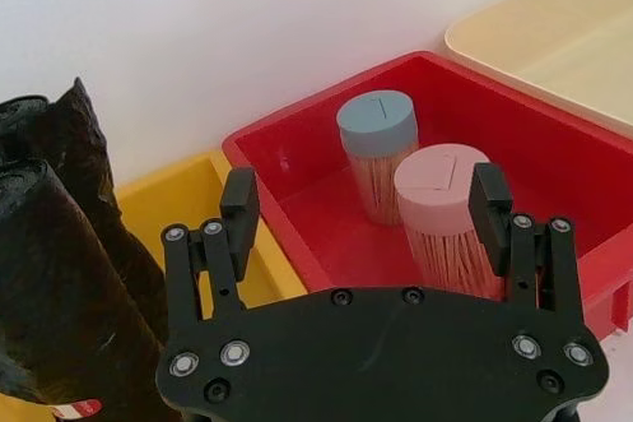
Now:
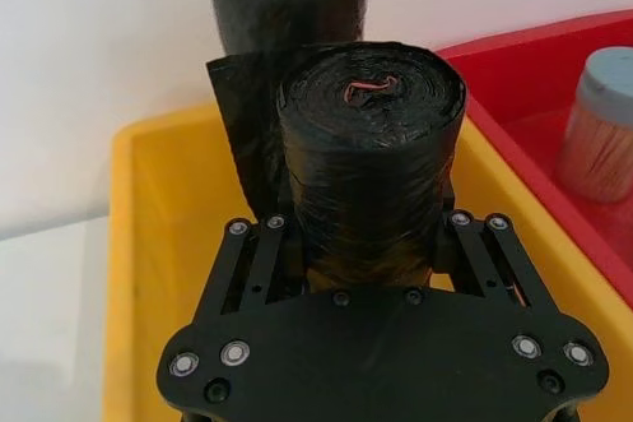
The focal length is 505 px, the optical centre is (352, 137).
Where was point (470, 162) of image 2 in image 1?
hidden
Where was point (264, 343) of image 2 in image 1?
on the gripper
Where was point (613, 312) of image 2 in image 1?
hidden
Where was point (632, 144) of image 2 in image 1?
[390, 171]
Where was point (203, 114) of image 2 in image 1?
hidden
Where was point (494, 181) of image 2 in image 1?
hidden
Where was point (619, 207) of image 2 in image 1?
hidden
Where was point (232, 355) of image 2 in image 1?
on the gripper
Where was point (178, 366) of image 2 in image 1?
on the gripper
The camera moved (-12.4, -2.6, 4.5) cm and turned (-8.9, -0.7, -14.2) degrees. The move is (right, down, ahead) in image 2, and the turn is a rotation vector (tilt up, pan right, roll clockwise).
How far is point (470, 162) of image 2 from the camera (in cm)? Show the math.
Same point in image 1: hidden, so can't triangulate
Depth ≈ 24.5 cm
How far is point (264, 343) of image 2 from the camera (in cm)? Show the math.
Same point in image 1: it moves with the camera, so can't triangulate
Depth ≈ 10.3 cm
